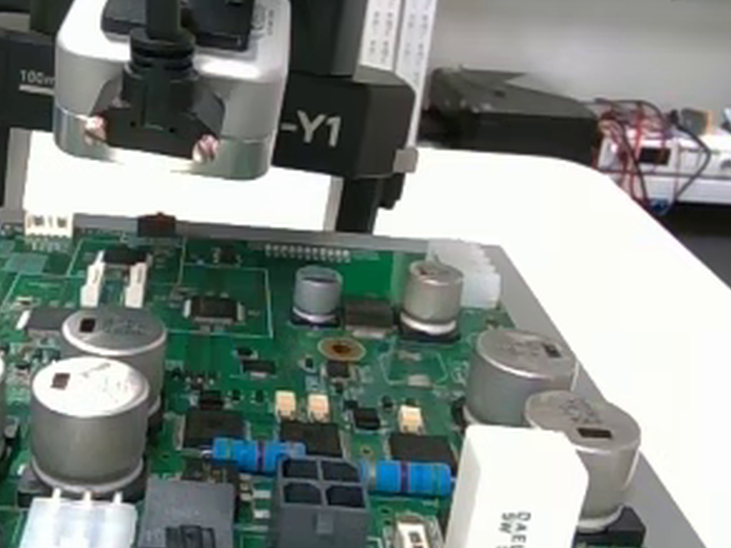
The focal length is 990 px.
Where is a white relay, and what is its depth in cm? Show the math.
Pixel: (501, 526)
Edge pixels: (448, 517), (573, 540)
Apparent size = sqrt((573 - 448)**2 + (540 - 517)**2) = 127 px
Physical size ~ 1.6 cm
Distance from the camera = focal length * physical size / apparent size = 990 * 1.6 / 127 = 12.5 cm
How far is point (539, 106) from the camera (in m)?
2.591
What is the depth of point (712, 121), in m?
2.771
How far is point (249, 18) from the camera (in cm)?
18.7
